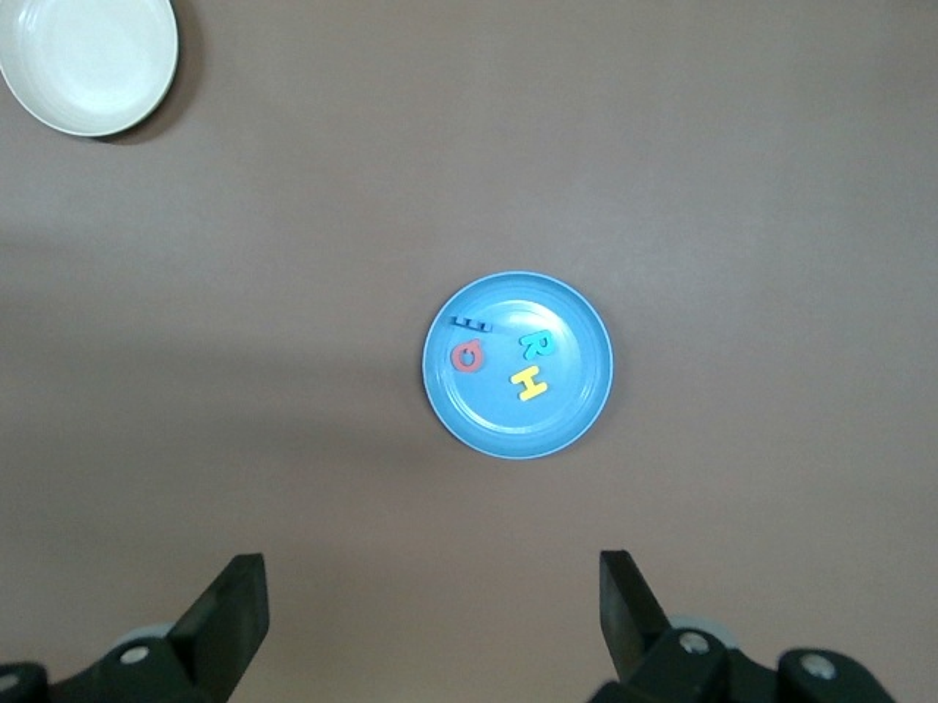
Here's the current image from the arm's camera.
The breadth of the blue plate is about 8 in.
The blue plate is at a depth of 24 in.
